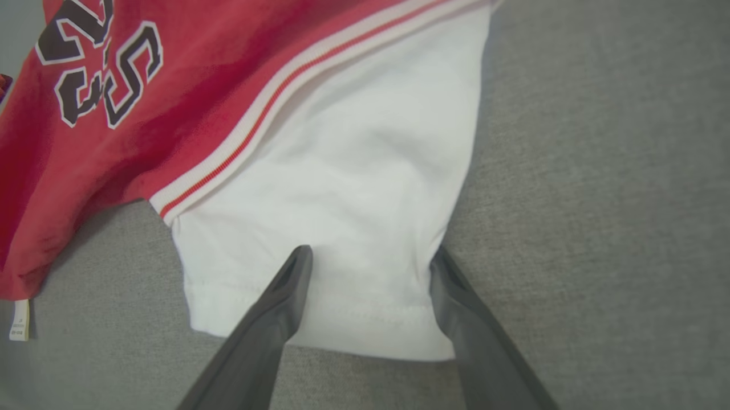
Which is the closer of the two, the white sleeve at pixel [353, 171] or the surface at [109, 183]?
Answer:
The white sleeve at pixel [353, 171], I think.
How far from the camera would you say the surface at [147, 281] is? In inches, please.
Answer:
Its depth is about 5.4 inches.
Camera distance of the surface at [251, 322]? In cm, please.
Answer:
Looks like 7.0 centimetres.
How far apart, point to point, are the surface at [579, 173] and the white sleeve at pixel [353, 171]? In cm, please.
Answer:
It's about 6.7 centimetres.
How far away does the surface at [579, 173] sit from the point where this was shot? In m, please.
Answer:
The surface at [579, 173] sits about 0.075 metres away.
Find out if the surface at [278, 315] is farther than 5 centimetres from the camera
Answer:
yes
